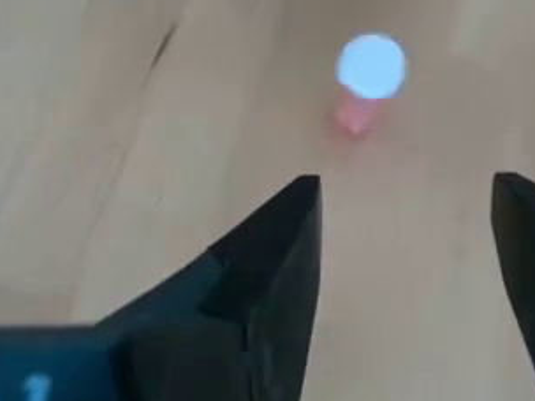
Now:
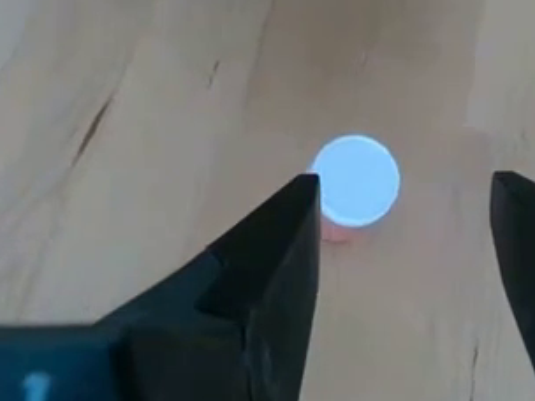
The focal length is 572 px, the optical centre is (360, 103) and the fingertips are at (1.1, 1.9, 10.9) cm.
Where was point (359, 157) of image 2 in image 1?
[375, 44]
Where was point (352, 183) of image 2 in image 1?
[368, 61]
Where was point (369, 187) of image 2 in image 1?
[383, 62]
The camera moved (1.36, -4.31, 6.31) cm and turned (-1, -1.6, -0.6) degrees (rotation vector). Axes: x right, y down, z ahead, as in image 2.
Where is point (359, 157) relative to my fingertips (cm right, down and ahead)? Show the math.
Match in image 1: (375, 44)
Lens distortion: small
With the camera's turn undone = (375, 44) rotated by (1, 1.6, 0.6) degrees = (392, 34)
Shift in y = 34 - 157 = -123 px
Pixels from centre = 34 - 103 = -69 px
Depth = (focal length * move down - pixels from centre * move ahead) / shift = (572 * (-4.31) - (-69) * 6.31) / (-123) = (-2465.32 - (-435.39)) / (-123) = -2029.93 / (-123) = 16.5 cm
Right of the camera = (x - centre x) * depth / focal length = (359 - 360) * 16.5 / 572 = 0.0 cm
Down from the camera = (y - centre y) * depth / focal length = (157 - 103) * 16.5 / 572 = 1.6 cm
Offset = (right, down, depth) - fingertips = (0.0, 1.6, 16.5) - (1.1, 1.9, 10.9) = (-1.1, -0.3, 5.6) cm
Would closing now pinch that exact spot? no
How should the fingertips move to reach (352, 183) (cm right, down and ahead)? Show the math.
Match in image 1: (368, 61)
Lens distortion: small
With the camera's turn undone = (368, 61) rotated by (1, 1.6, 0.6) degrees = (385, 51)
Shift in y = 51 - 183 = -132 px
Pixels from centre = 51 - 103 = -52 px
Depth = (focal length * move down - pixels from centre * move ahead) / shift = (572 * (-4.31) - (-52) * 6.31) / (-132) = (-2465.32 - (-328.12)) / (-132) = -2137.2 / (-132) = 16.2 cm
Right of the camera = (x - centre x) * depth / focal length = (352 - 360) * 16.2 / 572 = -0.2 cm
Down from the camera = (y - centre y) * depth / focal length = (183 - 103) * 16.2 / 572 = 2.3 cm
Offset = (right, down, depth) - fingertips = (-0.2, 2.3, 16.2) - (1.1, 1.9, 10.9) = (-1.3, 0.4, 5.3) cm
Would closing now pinch that exact spot? no
